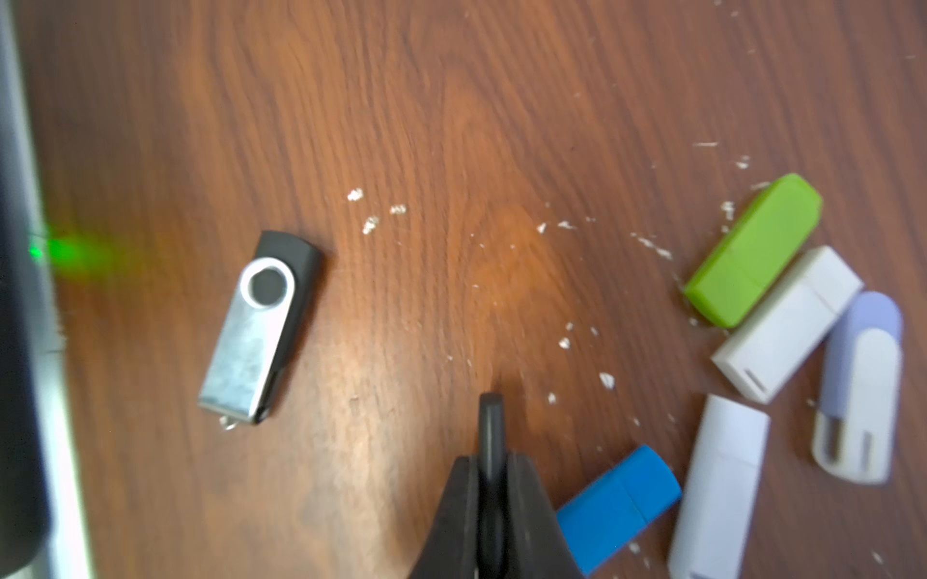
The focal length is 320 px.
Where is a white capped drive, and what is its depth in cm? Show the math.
Location: (788, 326)
Edges: (735, 386), (843, 260)
Size in pixels = √((843 - 735)² + (386 - 260)²) = 166 px
Physical size ≈ 5.8 cm
Distance = focal length · physical size / size in pixels = 320 · 5.8 / 166 = 11.2 cm
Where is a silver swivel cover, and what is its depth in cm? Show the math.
Location: (260, 326)
Edges: (220, 332), (276, 351)
Size in pixels = √((276 - 220)² + (351 - 332)²) = 59 px
Physical size ≈ 1.8 cm
Distance = focal length · physical size / size in pixels = 320 · 1.8 / 59 = 9.8 cm
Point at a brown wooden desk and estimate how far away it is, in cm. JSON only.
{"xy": [451, 149], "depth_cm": 11.7}
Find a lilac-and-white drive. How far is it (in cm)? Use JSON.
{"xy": [860, 385], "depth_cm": 10.7}
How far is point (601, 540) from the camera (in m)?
0.096
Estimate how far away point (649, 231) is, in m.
0.118
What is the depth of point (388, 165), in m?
0.115
